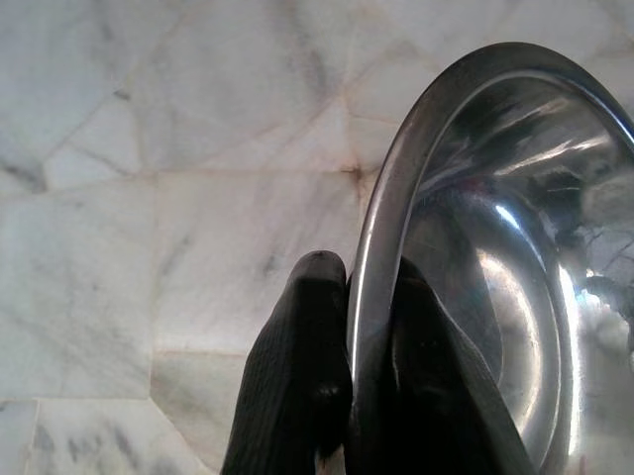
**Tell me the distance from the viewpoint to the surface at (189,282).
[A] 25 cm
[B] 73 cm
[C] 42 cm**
[B]

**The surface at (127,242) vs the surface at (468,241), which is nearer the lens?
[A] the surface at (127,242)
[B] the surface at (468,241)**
[B]

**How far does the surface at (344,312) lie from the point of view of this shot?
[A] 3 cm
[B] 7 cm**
[B]

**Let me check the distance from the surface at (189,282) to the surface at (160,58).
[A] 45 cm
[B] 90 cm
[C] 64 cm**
[A]

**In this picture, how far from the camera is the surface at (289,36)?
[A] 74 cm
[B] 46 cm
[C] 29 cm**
[A]

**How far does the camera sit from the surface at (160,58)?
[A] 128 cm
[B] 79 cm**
[B]

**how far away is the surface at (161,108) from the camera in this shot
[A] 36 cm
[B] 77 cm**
[B]

